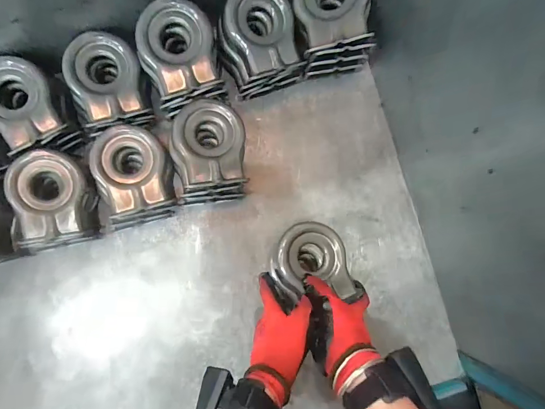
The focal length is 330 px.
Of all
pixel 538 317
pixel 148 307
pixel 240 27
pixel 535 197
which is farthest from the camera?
pixel 148 307

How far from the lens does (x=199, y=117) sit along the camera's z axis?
451 millimetres

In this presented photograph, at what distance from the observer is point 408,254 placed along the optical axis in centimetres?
53.5

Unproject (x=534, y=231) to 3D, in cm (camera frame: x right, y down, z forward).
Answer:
(24.8, 2.6, 34.0)

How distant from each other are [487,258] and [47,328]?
61.4 cm

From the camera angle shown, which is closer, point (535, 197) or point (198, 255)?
point (535, 197)

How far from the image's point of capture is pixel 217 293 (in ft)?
1.668

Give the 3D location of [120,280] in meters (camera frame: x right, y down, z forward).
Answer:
(-0.238, 0.119, 0.497)

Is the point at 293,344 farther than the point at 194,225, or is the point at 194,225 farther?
the point at 194,225

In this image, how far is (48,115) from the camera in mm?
438

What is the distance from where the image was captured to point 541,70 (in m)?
0.292

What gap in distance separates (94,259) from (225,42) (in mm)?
371

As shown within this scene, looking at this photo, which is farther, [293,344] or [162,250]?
[162,250]

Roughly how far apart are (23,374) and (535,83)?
2.320 ft

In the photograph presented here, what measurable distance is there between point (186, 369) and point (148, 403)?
7.5 centimetres

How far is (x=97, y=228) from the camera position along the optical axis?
1.619 ft

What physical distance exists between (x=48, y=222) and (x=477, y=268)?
1.834ft

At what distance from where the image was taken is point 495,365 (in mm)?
453

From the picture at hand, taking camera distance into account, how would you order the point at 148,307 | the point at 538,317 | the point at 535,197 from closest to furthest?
1. the point at 535,197
2. the point at 538,317
3. the point at 148,307

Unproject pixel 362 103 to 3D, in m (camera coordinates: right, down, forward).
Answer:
(0.136, -0.155, 0.542)

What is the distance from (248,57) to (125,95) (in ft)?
0.569

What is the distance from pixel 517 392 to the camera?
0.423 m

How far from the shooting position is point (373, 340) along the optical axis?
0.526 m
